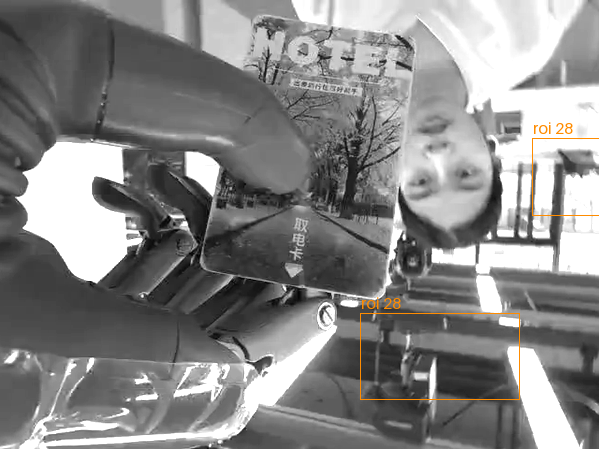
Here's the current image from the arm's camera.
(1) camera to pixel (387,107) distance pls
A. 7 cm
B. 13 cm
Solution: B
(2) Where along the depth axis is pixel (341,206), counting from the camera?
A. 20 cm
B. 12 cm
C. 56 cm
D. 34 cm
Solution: B
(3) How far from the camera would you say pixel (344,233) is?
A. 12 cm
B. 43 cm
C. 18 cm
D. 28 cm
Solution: A
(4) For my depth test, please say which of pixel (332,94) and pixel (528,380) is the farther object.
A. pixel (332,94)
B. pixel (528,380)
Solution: B
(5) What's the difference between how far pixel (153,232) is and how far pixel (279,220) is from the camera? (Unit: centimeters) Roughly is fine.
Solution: 4 cm
